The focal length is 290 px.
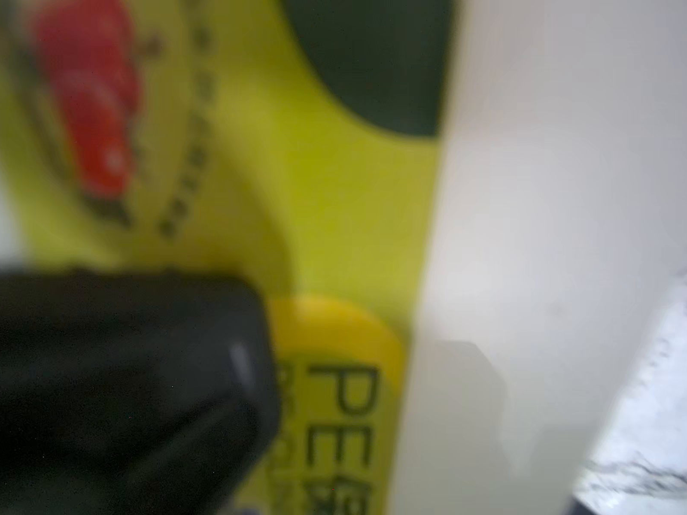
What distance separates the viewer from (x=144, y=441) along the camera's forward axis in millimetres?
60

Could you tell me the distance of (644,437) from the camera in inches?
5.92

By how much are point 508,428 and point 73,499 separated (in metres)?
0.16

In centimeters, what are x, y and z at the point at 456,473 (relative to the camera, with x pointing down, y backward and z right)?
(9.2, -14.0, 5.1)

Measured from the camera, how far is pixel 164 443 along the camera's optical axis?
0.06 metres

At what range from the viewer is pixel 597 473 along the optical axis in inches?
6.23

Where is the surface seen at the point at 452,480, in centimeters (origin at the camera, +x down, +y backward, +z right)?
(9.6, -14.1, 4.9)

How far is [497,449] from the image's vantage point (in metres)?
0.08

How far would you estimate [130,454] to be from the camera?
0.06 meters

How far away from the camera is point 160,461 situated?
6.2 cm

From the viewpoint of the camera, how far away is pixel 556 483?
0.515 ft

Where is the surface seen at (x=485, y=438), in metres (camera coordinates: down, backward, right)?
(0.045, -0.081, 0.037)

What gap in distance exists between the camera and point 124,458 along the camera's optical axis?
57mm
